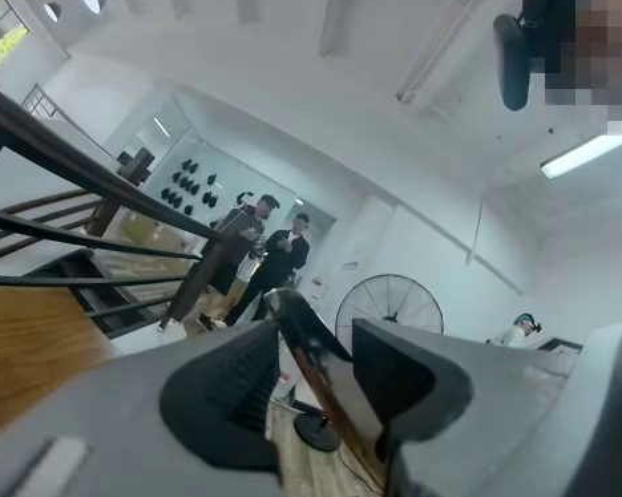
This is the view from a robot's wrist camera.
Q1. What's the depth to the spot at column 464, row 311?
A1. 5.9 feet

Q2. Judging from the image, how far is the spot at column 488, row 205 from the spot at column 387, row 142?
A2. 4.9 feet

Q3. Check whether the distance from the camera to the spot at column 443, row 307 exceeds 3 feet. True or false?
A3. true

